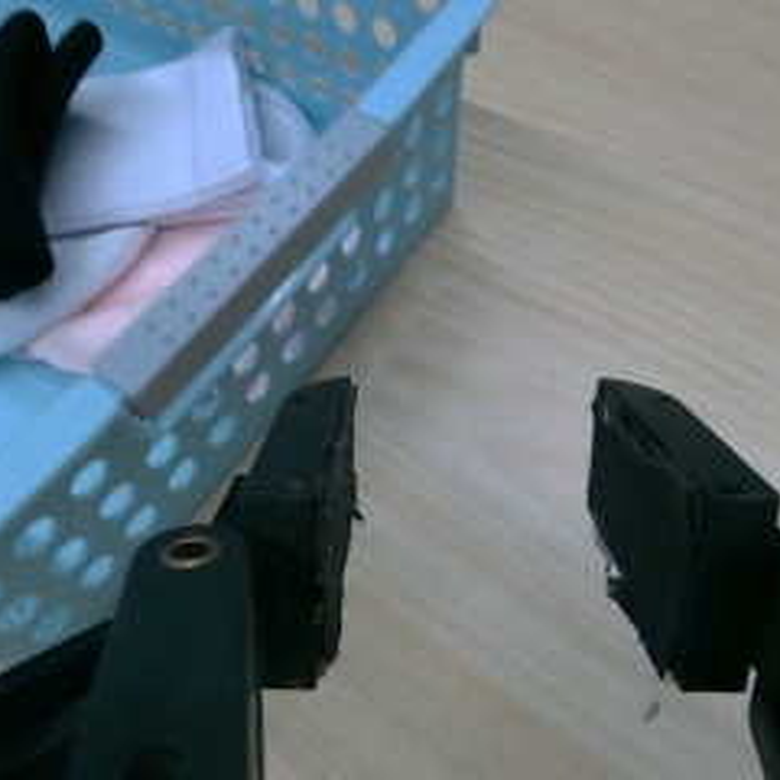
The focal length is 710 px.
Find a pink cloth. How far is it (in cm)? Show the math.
Pixel: (69, 346)
Opposite edges: (57, 362), (214, 222)
Apparent span = sqrt((214 - 57)^2 + (362 - 222)^2) = 210 px
Actual span ≈ 6.7 cm
Distance from the camera = focal length * actual span / apparent span = 710 * 6.7 / 210 = 22.7 cm
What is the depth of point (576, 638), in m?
0.178
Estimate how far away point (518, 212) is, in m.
0.246
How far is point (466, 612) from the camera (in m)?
0.182
